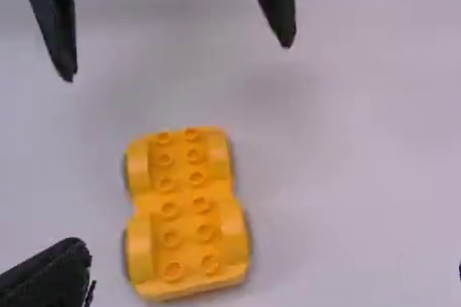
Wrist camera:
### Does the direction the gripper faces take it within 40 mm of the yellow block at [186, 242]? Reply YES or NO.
NO.

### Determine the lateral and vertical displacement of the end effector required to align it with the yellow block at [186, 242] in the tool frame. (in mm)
Left by 45 mm, down by 67 mm.

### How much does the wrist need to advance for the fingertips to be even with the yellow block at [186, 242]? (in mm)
75 mm.

